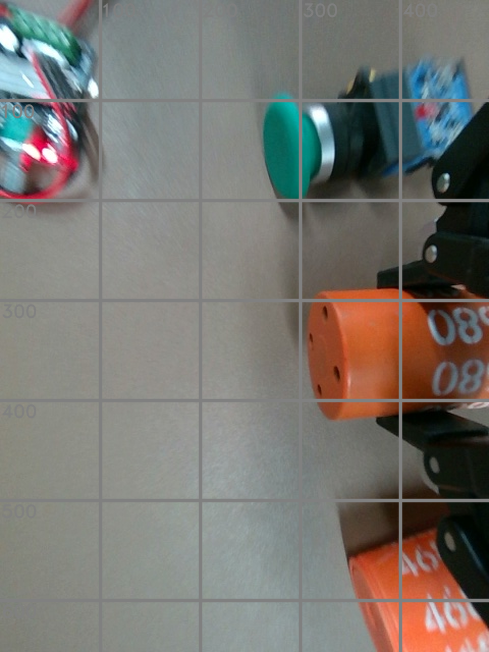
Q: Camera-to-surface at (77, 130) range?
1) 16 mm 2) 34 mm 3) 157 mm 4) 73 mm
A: 3
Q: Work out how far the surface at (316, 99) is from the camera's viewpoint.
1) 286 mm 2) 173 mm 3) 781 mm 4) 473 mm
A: 2
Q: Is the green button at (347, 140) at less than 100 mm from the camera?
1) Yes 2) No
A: 2
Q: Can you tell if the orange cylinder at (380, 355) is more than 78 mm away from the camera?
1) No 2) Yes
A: 2
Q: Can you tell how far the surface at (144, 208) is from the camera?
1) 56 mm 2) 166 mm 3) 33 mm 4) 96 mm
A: 2
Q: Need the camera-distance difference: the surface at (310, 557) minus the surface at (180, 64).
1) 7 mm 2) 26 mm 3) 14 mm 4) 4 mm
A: 2
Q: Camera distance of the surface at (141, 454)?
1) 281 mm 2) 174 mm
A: 2
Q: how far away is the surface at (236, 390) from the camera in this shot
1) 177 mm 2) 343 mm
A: 1
